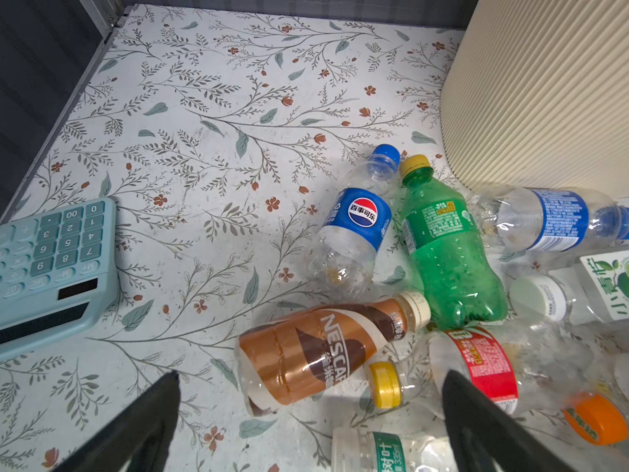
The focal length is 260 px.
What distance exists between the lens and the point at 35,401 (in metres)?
0.221

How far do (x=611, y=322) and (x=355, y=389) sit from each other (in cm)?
21.6

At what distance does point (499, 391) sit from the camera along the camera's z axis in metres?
0.183

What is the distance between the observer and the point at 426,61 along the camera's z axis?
15.66 inches

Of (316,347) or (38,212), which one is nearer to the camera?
(316,347)

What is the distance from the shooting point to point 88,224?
26.5cm

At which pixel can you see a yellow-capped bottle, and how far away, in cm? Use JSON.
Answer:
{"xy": [383, 384], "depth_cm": 19.6}

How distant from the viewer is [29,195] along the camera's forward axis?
0.967ft

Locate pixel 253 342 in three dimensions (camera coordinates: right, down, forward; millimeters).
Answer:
(-44, 71, 189)

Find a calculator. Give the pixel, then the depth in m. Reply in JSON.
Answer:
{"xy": [38, 266], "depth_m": 0.241}

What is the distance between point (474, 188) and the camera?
0.309 metres

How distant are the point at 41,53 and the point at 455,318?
0.607m

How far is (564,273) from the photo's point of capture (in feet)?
0.828

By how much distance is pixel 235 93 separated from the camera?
36.4 centimetres

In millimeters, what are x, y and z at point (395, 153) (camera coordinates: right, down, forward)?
(84, -79, 276)

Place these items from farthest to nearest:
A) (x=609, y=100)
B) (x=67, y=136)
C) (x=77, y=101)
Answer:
(x=77, y=101), (x=67, y=136), (x=609, y=100)

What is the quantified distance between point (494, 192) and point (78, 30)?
644 mm

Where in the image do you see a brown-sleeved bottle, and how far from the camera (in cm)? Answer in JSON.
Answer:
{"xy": [315, 351], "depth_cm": 18.9}

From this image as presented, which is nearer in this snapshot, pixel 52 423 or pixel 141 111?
pixel 52 423

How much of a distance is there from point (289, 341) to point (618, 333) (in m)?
0.317
